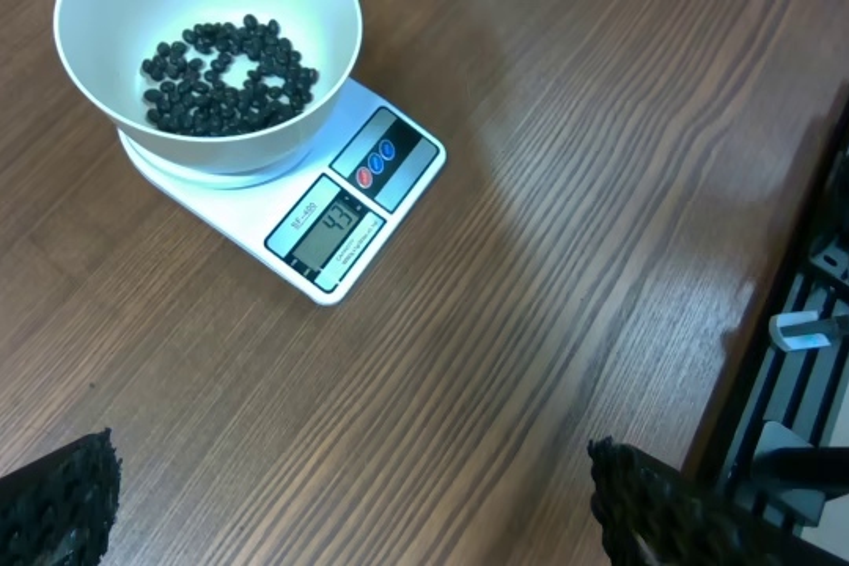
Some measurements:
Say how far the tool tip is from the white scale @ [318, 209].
26.2 cm
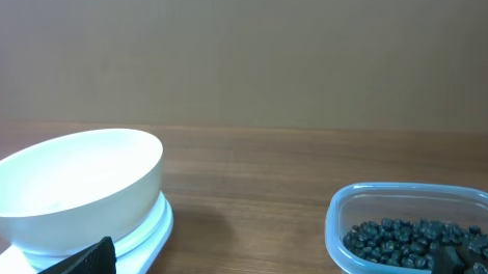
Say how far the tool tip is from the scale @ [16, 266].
34.7 cm
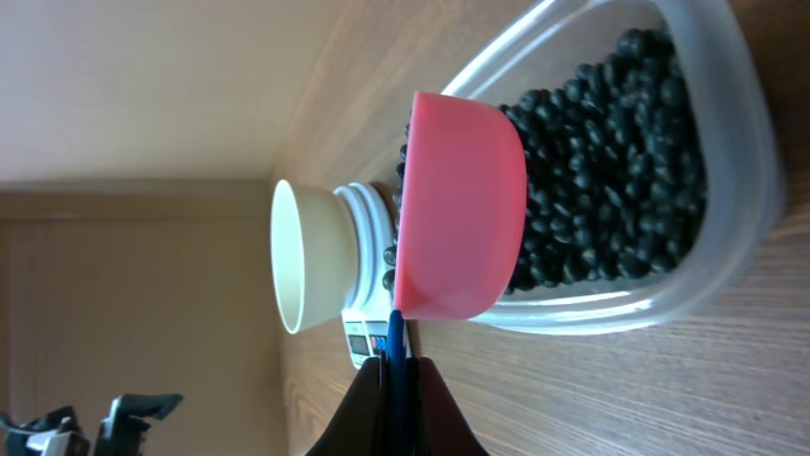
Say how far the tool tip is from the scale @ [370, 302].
35.4 cm
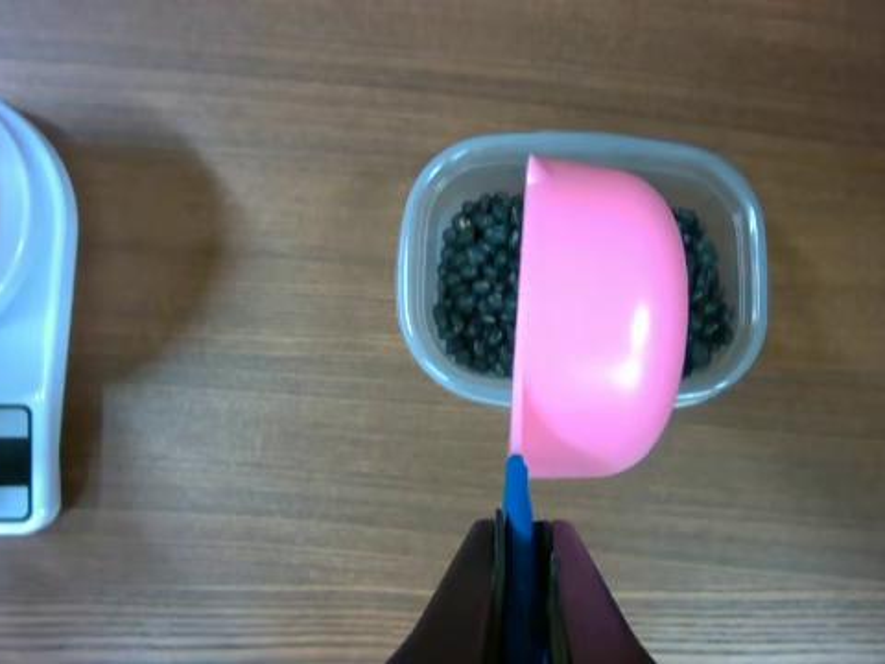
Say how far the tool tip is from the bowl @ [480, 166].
20.4 cm
